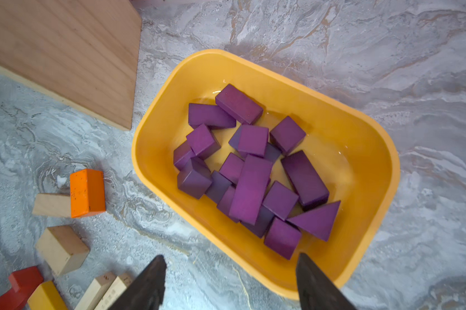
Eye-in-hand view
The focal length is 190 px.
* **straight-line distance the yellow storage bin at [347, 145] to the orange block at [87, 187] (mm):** 336
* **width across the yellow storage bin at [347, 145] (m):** 0.164
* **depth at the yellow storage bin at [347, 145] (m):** 0.207
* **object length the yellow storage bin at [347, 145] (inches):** 9.7
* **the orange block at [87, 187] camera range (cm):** 26.2
